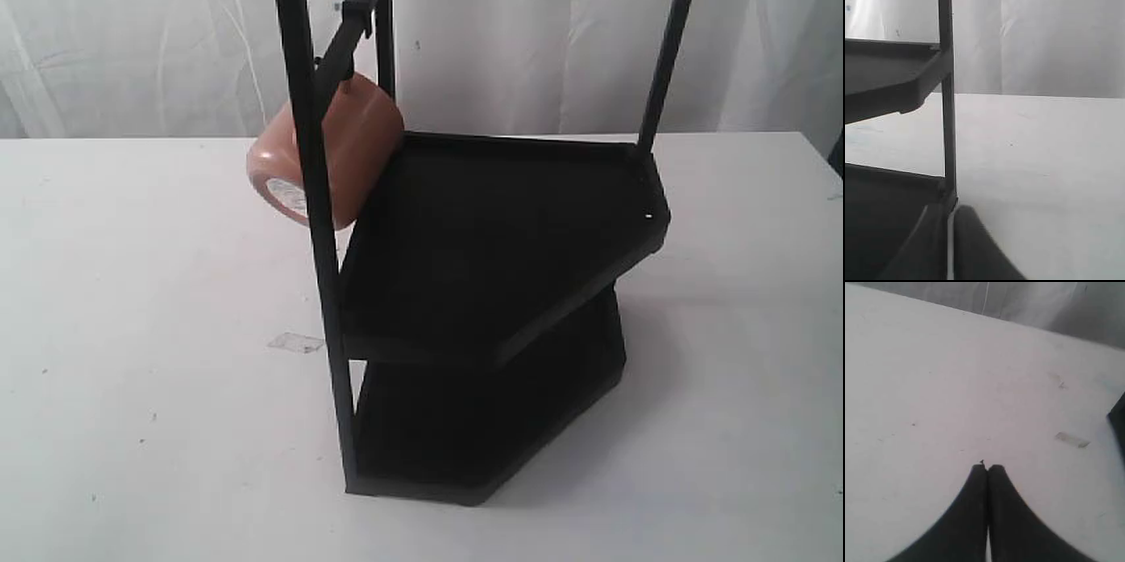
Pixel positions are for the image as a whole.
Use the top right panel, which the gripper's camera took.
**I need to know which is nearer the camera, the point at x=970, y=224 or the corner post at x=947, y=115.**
the point at x=970, y=224

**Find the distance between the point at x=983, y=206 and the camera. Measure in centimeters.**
It's roughly 45.8 centimeters from the lens.

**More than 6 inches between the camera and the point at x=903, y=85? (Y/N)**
Y

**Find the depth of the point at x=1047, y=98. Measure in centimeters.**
That's 75.2 centimeters.

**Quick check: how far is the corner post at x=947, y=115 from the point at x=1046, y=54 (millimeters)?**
About 413 millimeters, straight-line.

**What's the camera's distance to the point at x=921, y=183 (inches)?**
Approximately 18.5 inches.

